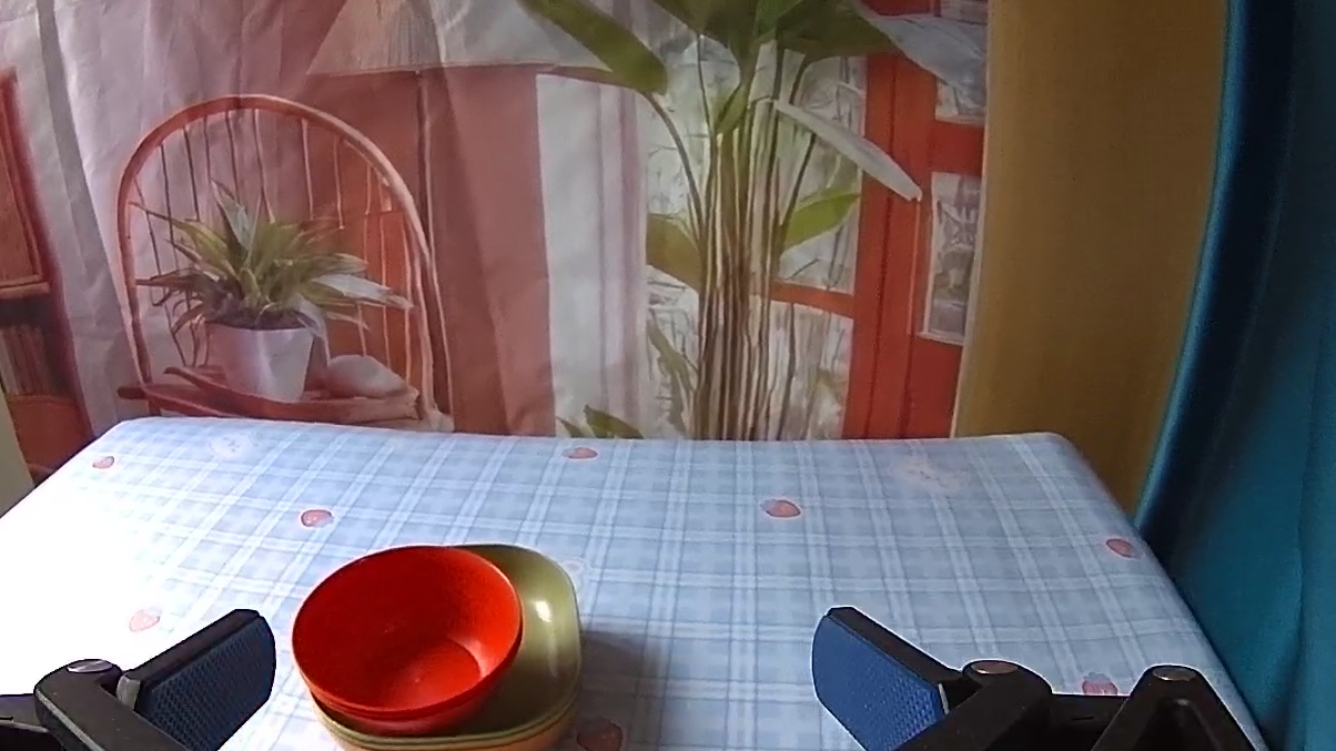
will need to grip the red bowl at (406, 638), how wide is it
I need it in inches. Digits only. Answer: 4.7
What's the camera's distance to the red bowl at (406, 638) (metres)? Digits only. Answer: 0.460
